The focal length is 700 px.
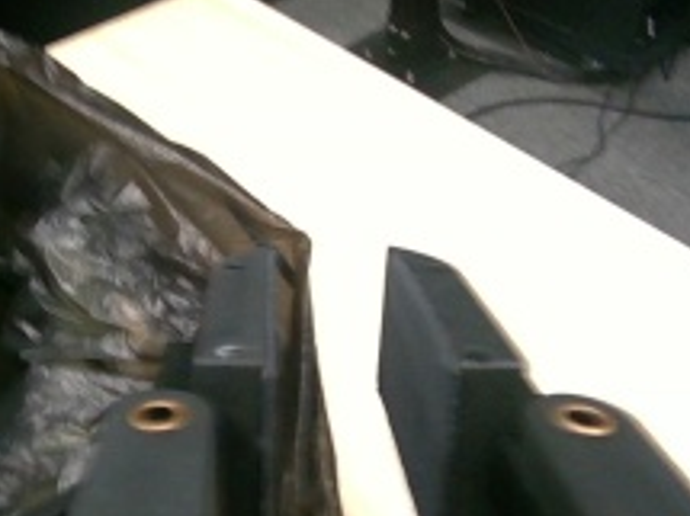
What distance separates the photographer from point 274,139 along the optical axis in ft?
1.492

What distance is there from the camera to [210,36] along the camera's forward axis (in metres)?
0.545

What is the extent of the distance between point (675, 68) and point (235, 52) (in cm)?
146.5

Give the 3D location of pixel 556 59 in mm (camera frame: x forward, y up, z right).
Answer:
(1654, 454, 475)

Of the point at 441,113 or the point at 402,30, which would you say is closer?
the point at 441,113

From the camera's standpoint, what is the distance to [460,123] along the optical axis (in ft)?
1.526

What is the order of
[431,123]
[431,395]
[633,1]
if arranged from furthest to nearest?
1. [633,1]
2. [431,123]
3. [431,395]

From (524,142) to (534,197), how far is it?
45.70 inches

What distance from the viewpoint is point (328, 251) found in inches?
15.25

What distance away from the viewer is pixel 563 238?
1.290 feet

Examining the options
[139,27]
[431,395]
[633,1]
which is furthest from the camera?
[633,1]

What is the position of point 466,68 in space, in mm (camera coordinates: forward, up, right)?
(1706, 452, 284)

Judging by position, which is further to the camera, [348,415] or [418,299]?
[348,415]

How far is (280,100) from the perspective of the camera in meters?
0.485

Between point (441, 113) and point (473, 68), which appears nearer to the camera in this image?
point (441, 113)

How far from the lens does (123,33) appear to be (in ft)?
1.814

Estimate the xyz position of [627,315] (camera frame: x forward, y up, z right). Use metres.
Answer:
(0.359, -0.028, 0.136)

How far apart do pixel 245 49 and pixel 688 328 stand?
35.6cm

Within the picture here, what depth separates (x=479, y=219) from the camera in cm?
40.4

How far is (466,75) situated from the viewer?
1688mm

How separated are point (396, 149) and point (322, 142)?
4.7cm

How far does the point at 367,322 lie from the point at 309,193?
0.332 ft

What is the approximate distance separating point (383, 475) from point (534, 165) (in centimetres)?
22.3
